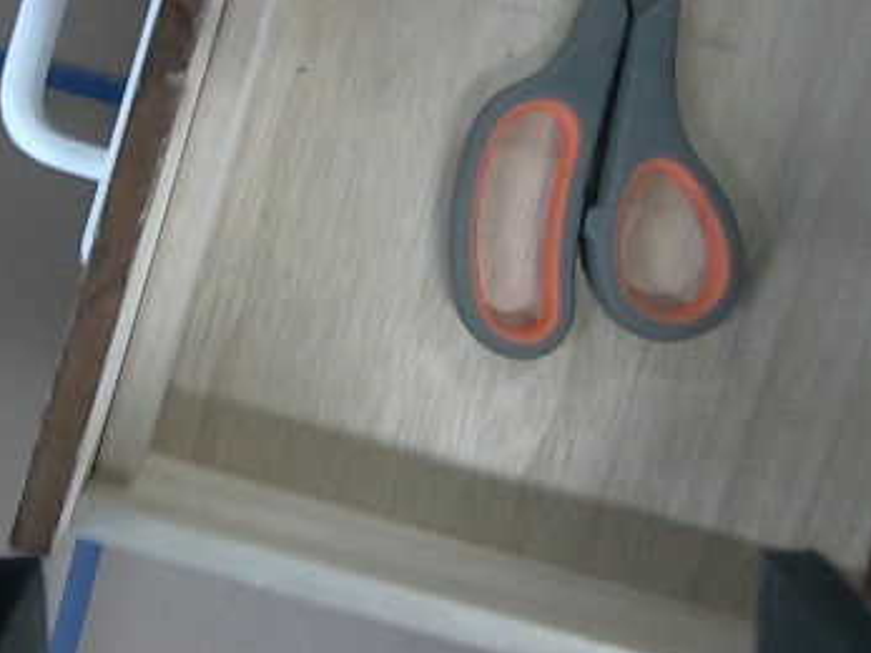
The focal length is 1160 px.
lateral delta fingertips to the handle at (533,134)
Right: 48 mm.

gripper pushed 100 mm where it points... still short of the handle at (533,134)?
Yep.

